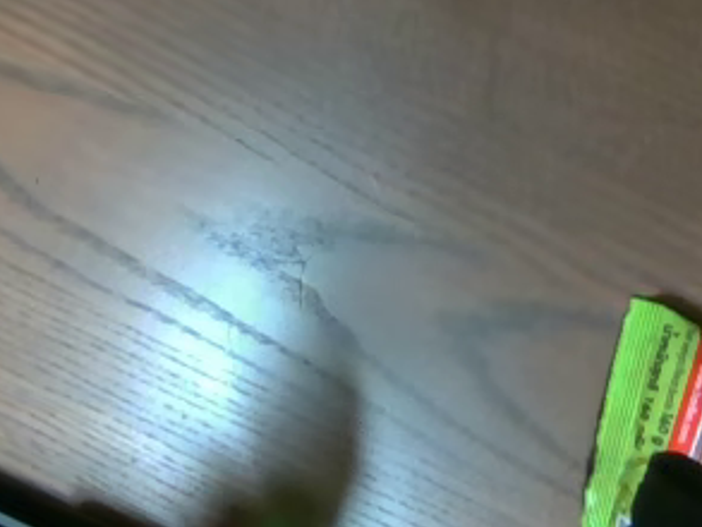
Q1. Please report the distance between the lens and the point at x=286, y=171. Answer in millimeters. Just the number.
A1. 336

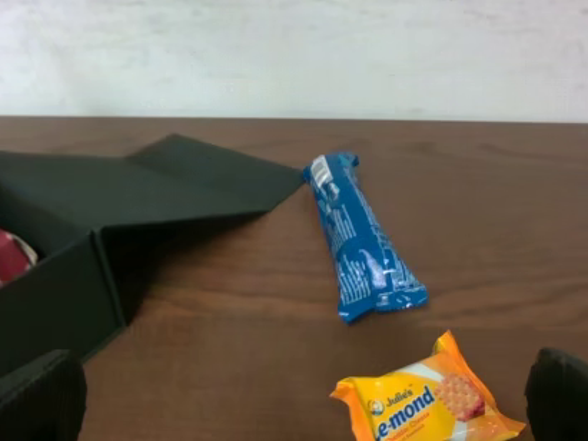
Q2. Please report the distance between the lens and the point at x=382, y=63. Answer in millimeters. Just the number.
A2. 568

